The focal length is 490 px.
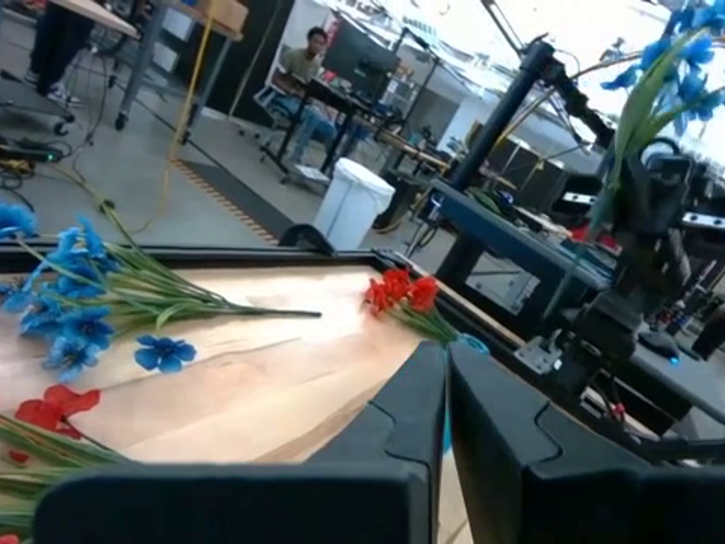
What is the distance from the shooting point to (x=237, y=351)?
0.431 metres

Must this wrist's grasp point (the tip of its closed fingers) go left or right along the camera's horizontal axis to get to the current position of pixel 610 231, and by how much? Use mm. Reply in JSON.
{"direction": "right", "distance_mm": 234}

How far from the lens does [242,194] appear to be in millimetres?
3672

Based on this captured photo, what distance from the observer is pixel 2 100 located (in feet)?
9.163

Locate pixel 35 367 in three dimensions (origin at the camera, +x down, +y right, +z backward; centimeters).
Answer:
(5.9, -20.0, -31.4)

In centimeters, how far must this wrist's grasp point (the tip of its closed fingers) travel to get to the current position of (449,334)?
57.5

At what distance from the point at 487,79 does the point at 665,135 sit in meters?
4.186

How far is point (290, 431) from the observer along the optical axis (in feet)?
1.213

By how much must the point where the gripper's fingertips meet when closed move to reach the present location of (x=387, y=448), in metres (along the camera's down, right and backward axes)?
(0.002, -0.016, 0.047)

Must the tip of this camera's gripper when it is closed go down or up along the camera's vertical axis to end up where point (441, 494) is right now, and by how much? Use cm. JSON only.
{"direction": "down", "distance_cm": 15.8}

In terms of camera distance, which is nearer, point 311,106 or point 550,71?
point 550,71

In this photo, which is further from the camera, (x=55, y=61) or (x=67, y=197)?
(x=55, y=61)

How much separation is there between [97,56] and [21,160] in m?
1.795

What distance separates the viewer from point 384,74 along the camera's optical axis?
4421 millimetres

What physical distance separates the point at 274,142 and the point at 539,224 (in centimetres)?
444.7

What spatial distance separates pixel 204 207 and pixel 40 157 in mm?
852

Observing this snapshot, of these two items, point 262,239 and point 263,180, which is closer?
point 262,239

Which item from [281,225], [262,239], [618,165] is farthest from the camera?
[281,225]

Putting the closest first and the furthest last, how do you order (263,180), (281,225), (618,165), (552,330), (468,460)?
1. (468,460)
2. (618,165)
3. (552,330)
4. (281,225)
5. (263,180)

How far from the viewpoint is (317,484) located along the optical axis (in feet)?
0.116

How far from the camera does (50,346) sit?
0.334 m

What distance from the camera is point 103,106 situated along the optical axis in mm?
3846

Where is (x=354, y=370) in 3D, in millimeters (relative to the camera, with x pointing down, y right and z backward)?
(100, -8, -496)

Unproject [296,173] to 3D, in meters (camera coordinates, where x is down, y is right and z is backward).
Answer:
(-0.926, -0.607, -4.655)

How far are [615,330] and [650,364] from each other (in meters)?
0.372

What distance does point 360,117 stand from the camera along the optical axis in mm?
4638

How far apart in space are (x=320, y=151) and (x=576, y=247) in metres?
4.215
